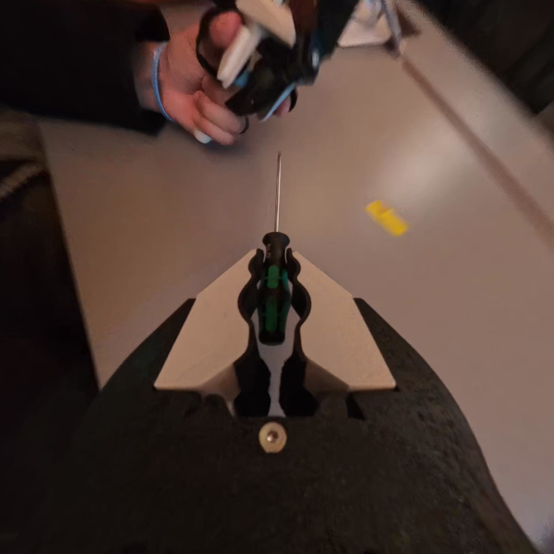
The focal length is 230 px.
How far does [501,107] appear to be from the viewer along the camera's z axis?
442 mm

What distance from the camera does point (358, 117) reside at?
0.365 m

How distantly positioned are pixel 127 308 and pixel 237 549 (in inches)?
8.85

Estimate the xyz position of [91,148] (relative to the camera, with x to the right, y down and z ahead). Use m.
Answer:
(-0.214, -0.148, 0.268)

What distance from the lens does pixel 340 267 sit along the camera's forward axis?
0.890 feet

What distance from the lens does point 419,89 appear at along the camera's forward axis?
1.373 ft

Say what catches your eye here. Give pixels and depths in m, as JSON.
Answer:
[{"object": "thin screwdriver", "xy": [272, 295], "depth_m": 0.131}, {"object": "grey table", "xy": [419, 299], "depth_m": 0.275}]

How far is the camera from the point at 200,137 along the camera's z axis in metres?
0.267

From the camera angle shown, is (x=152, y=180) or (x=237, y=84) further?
(x=152, y=180)

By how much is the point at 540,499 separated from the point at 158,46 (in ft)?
1.940

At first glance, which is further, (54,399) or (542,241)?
(542,241)

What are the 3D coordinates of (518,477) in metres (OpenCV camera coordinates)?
(0.238, 0.198, 0.229)

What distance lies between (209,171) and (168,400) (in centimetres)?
28.2

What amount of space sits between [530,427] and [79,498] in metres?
0.388

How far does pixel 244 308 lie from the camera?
0.096m

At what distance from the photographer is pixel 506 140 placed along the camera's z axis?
40.8 centimetres

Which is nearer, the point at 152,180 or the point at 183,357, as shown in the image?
the point at 183,357

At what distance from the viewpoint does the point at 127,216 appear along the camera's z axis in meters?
0.247
